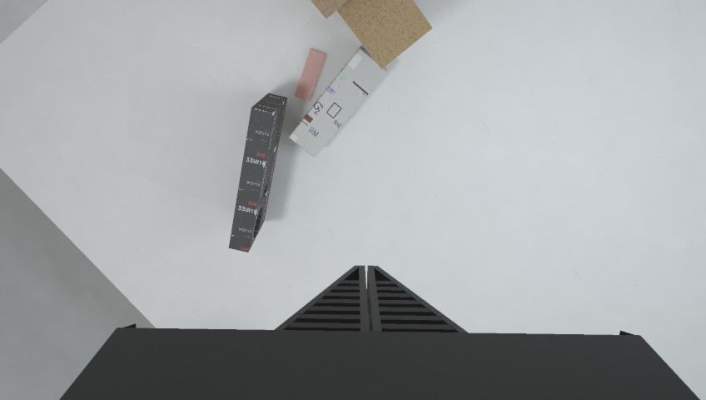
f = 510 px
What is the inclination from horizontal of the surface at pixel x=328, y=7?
24°
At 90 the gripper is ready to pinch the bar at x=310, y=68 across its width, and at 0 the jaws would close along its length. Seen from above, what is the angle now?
70°
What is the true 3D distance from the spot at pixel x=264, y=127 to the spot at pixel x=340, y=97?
10 cm
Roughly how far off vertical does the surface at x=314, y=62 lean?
90°
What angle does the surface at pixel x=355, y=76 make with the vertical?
90°
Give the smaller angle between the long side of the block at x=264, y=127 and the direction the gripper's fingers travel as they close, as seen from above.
77°
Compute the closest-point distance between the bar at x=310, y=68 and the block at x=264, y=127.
1 cm
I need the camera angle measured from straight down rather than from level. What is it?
22°
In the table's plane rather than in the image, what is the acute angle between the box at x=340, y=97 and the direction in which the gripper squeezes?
51°
